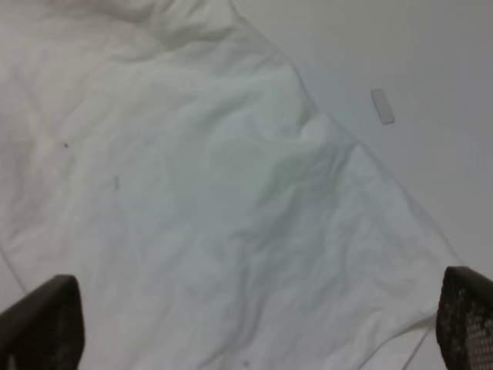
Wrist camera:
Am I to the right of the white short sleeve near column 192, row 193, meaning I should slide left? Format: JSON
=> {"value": true}
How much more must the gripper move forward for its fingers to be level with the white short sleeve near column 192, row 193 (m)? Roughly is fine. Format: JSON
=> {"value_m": 0.21}
